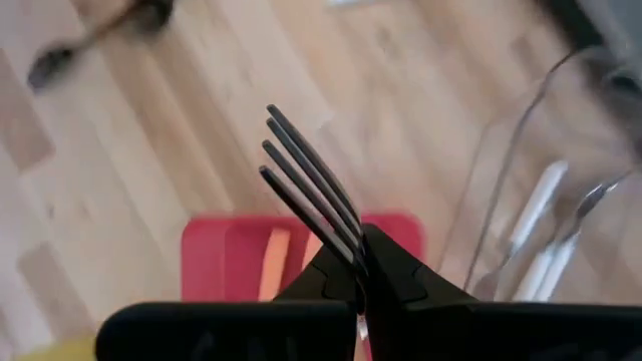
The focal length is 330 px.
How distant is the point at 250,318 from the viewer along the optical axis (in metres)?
0.034

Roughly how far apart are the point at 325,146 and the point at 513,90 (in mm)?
192

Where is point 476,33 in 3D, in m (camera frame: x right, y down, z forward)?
(0.151, -0.149, 0.322)

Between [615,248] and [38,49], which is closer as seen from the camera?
[615,248]

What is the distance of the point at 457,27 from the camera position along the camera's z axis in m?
0.323

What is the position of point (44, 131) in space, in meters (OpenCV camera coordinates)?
(-0.296, -0.053, 0.339)

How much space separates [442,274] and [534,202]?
0.106 metres

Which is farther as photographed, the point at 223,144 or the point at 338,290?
the point at 223,144

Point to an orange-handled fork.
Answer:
(310, 192)

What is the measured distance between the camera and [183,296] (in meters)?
0.321

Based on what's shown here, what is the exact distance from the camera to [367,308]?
0.087 metres

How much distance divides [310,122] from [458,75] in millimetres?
154

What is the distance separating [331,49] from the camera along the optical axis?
1.077 feet

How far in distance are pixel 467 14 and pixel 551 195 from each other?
0.193 meters

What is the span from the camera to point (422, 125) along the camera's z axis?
1.047ft

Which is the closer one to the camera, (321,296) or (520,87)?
(321,296)

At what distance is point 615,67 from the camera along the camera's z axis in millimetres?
300

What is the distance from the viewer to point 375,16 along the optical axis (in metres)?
0.328
